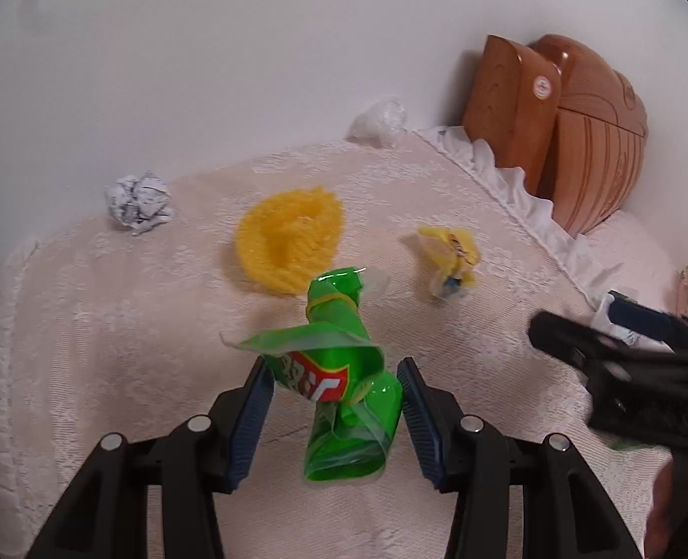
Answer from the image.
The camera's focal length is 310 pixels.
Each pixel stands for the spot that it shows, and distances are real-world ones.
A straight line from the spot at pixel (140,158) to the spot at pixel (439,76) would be 0.41 m long.
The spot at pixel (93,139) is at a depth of 0.21 m.
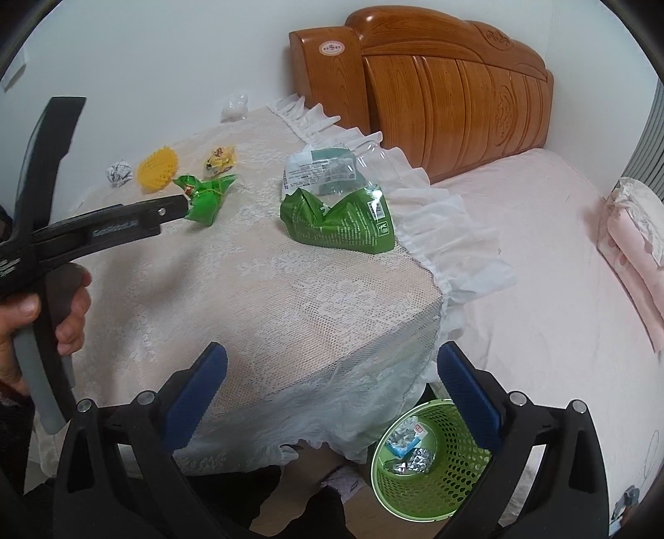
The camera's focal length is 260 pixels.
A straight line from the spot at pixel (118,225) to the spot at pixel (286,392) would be 0.17 m long.
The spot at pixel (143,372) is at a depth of 0.19 m.
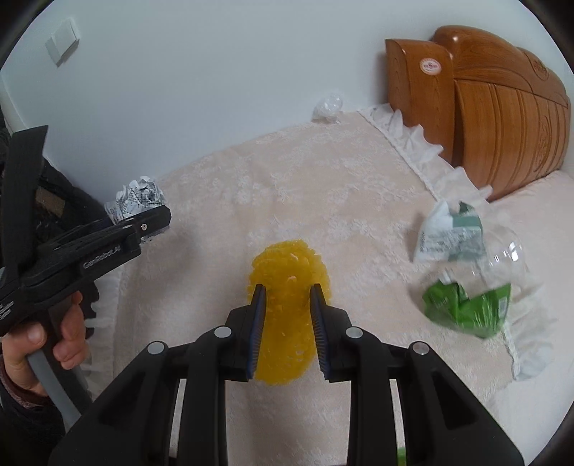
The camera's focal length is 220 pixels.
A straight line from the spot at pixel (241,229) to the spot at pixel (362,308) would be 0.20 m long.
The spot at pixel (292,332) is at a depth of 0.12 m.
